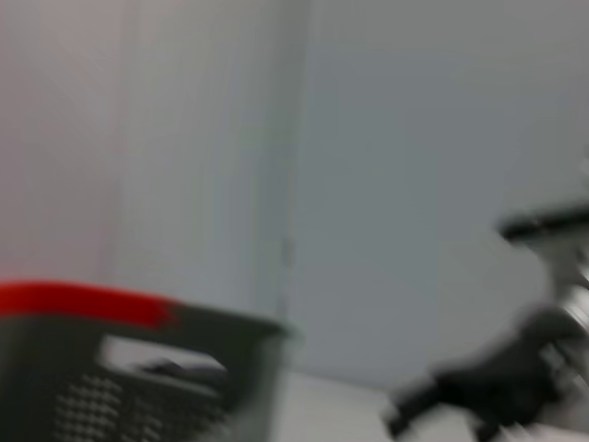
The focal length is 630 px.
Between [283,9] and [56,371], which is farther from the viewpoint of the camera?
[283,9]

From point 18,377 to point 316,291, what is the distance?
1.681ft

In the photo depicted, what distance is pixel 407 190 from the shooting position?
2.935 ft

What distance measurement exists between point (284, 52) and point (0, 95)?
500 mm

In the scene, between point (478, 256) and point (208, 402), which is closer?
point (208, 402)

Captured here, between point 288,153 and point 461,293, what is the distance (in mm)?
326

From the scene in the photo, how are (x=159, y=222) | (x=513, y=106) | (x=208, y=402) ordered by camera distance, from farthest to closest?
(x=513, y=106) → (x=159, y=222) → (x=208, y=402)

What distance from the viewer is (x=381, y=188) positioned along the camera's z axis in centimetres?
90.8

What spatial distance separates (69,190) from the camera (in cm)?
57.4

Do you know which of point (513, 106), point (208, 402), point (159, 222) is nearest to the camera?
point (208, 402)

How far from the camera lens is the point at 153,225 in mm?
687

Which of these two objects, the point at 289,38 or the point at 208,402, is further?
the point at 289,38

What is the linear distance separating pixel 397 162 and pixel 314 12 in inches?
10.20

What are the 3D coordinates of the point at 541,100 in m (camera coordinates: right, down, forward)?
(0.323, -0.157, 0.829)

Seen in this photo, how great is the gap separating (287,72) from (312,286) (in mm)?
323

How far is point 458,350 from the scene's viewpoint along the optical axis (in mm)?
875

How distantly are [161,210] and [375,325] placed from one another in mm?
381

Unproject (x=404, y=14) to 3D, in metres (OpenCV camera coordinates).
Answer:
(0.154, -0.289, 0.890)

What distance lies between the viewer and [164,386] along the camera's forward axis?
474mm

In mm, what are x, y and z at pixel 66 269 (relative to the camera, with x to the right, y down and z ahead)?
(-207, 44, 576)

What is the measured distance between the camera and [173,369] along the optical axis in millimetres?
508

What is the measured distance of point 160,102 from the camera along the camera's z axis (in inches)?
26.79

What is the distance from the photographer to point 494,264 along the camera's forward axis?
855 mm
